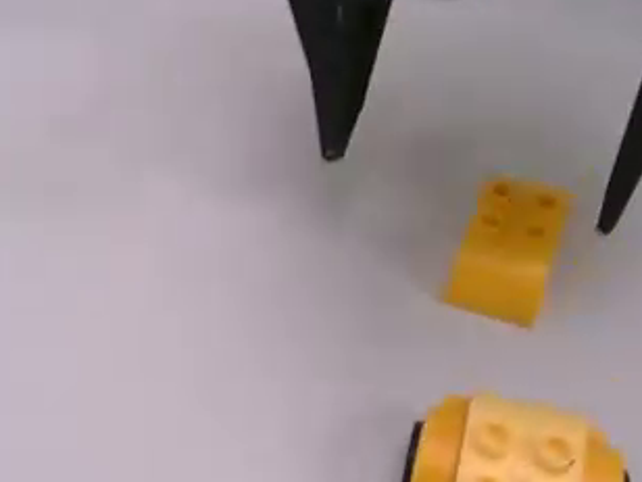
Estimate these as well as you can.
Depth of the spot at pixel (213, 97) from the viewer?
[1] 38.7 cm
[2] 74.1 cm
1
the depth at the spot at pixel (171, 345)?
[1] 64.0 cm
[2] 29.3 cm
2
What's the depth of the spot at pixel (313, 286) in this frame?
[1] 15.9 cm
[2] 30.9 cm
2
